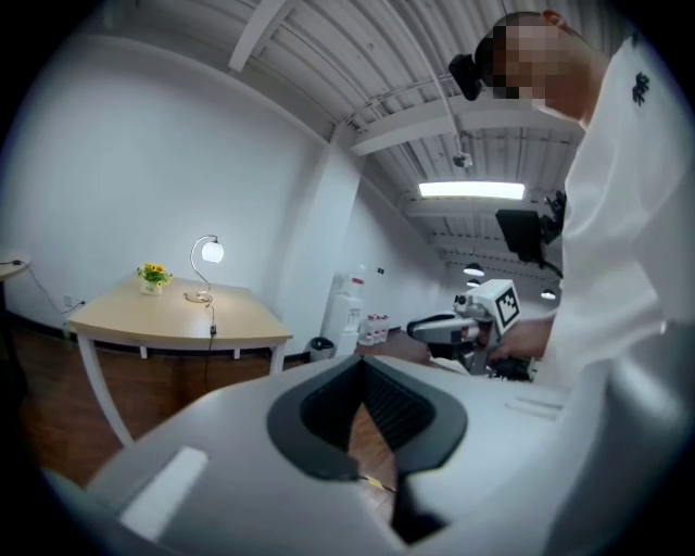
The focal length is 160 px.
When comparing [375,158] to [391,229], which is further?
[391,229]

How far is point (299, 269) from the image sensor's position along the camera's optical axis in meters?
1.59

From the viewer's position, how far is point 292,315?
1617 millimetres

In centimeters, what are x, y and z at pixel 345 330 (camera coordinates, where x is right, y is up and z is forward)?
(-6.6, -68.3, 198.7)

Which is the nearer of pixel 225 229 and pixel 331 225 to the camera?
pixel 225 229

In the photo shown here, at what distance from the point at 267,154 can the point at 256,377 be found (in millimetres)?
2116

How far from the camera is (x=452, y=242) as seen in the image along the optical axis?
4.33 m

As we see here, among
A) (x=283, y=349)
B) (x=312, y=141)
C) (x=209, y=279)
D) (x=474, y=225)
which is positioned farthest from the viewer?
(x=474, y=225)

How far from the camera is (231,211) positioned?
3.970 ft

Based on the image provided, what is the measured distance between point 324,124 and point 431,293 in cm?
601.8

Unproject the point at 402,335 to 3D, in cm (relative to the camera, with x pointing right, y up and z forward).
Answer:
(130.6, -150.7, 395.1)

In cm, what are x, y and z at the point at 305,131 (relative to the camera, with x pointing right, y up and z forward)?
(-51.7, 164.3, 147.0)

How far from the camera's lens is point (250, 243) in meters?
1.39

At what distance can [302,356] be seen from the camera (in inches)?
69.94

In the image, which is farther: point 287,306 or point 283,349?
point 287,306

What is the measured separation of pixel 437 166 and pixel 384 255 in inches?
70.91

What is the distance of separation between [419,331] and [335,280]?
2.14m

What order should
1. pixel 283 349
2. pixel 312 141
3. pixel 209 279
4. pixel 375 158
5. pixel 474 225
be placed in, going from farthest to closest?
pixel 474 225 → pixel 375 158 → pixel 312 141 → pixel 209 279 → pixel 283 349

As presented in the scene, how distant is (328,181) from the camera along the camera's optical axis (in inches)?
64.36

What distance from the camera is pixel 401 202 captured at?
3.13 metres

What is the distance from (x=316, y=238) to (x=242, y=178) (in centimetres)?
92.5

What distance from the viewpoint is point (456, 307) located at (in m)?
0.27

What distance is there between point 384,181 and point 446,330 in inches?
119.99
